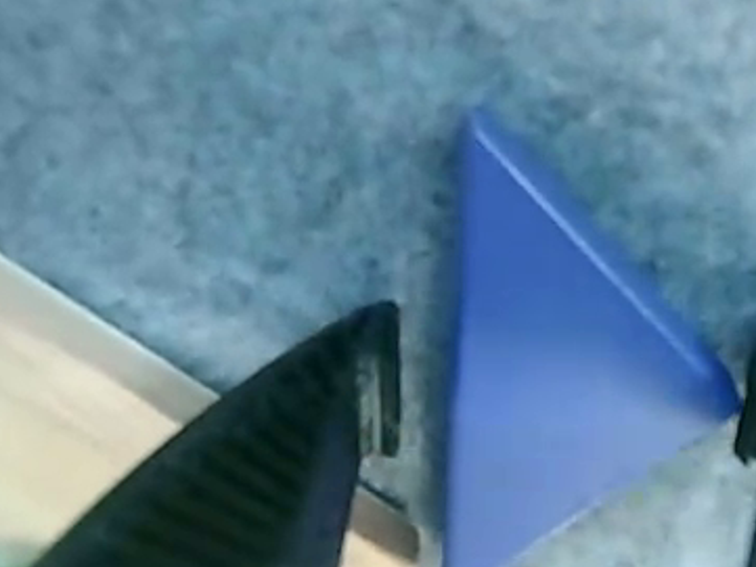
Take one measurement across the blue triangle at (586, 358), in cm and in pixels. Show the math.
Real size ≈ 3.1 cm
Opposite edges: (457, 354), (720, 364)
Size in the image = √((720 − 457)² + (364 − 354)²) = 263 px
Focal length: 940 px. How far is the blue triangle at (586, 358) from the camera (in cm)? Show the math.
Distance from the camera = focal length × real size ÷ size in the image = 940 × 3.1 ÷ 263 = 11.1 cm
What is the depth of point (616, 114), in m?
0.109
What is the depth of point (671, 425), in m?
0.112
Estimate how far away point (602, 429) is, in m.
0.113
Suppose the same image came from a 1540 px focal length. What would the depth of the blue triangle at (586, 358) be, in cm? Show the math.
Distance from the camera = focal length × real size ÷ size in the image = 1540 × 3.1 ÷ 263 = 18.2 cm
